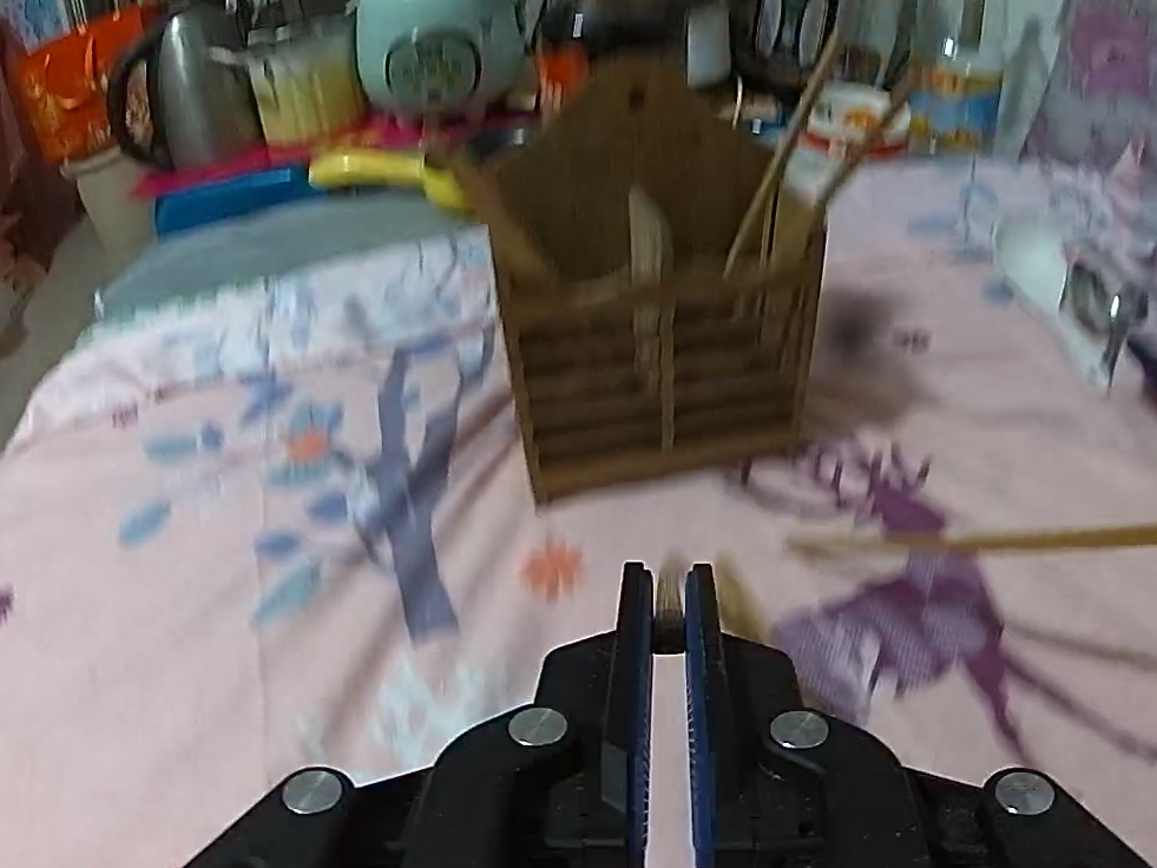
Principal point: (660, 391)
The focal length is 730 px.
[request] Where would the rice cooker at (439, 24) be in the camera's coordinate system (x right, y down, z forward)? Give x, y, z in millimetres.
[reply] (-271, -448, 742)
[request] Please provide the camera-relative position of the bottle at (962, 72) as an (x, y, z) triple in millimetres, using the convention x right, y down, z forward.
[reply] (316, -356, 677)
